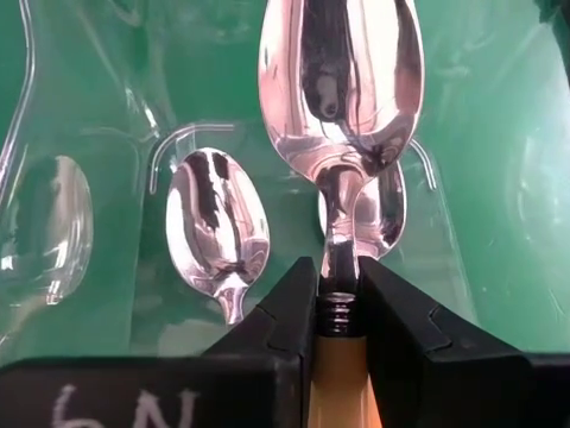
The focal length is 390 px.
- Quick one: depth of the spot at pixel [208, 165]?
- 170 mm
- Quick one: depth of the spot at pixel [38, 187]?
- 183 mm
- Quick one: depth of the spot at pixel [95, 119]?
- 202 mm
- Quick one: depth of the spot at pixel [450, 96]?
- 232 mm
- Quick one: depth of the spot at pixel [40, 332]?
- 156 mm
